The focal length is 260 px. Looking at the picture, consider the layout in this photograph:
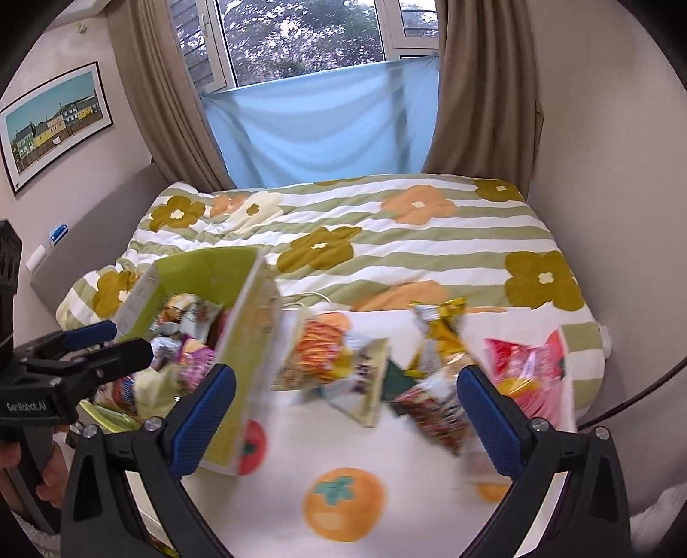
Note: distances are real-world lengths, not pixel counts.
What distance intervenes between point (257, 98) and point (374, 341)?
149.0 centimetres

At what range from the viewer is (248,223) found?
1.058 meters

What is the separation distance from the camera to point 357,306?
0.665m

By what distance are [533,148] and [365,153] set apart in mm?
909

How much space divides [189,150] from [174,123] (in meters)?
0.210

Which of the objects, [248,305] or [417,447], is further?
[248,305]

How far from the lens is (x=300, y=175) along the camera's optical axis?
1.474 m

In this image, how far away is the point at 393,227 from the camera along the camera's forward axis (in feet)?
2.851

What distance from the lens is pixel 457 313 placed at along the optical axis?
1.065 ft

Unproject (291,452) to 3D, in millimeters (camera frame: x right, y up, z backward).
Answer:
(-63, -195, -274)

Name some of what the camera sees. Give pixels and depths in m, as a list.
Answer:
- red-and-pink packet (528, 365): 0.236 m
- orange-and-white packet (330, 365): 0.280 m
- green box (206, 271): 0.414 m
- blue sheet (322, 125): 1.231 m
- striped floral quilt (386, 241): 0.824 m
- gold packet (442, 335): 0.268 m

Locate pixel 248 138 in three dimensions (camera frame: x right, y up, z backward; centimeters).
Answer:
(-56.9, 91.9, -131.3)

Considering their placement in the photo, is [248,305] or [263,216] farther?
[263,216]

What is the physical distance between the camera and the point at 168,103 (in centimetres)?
92.7

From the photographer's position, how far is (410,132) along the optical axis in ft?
3.956

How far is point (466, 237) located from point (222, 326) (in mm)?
742

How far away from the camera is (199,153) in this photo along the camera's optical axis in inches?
48.45

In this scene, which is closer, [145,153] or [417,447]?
[417,447]
